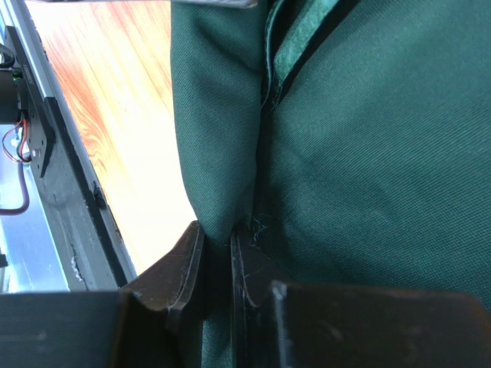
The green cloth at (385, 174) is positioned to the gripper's right.
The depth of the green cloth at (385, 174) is 10.1 cm.
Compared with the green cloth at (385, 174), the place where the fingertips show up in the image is lower.
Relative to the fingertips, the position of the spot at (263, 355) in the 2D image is lower.
